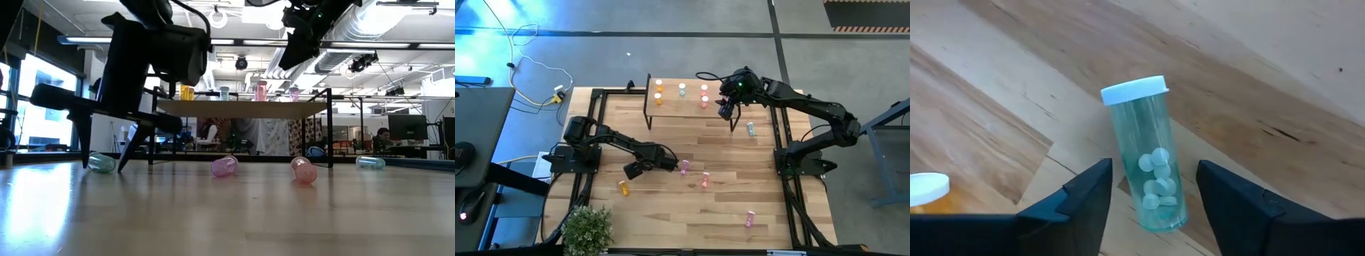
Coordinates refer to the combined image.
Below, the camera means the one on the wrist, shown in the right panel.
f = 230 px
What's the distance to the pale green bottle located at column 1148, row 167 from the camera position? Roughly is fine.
0.10 meters
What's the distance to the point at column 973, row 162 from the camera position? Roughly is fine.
0.13 meters
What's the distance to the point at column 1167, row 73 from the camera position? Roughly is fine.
0.11 meters
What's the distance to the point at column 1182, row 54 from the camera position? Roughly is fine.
0.11 meters
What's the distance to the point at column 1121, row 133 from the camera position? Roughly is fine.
0.10 meters
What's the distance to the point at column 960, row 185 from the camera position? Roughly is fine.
0.14 meters
